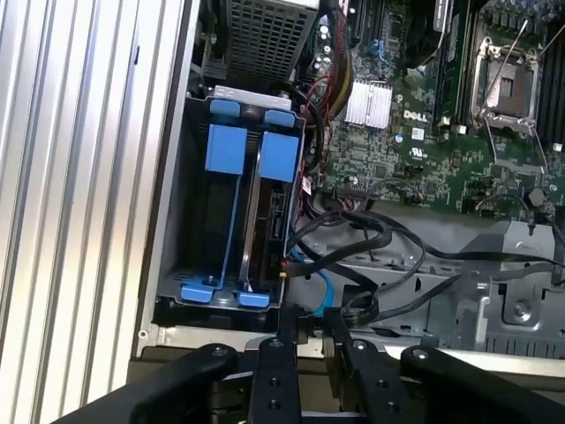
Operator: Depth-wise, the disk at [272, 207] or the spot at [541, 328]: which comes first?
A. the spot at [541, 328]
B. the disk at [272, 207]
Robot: B
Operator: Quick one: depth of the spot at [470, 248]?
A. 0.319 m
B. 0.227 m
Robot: A
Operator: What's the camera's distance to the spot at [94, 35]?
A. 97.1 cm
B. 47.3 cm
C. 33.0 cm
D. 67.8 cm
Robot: C
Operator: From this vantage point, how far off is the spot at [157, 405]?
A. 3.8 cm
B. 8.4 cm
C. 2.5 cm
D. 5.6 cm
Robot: B
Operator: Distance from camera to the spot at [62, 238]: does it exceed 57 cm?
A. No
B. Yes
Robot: A
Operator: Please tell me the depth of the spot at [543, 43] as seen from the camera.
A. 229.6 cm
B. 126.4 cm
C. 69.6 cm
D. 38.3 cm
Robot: D
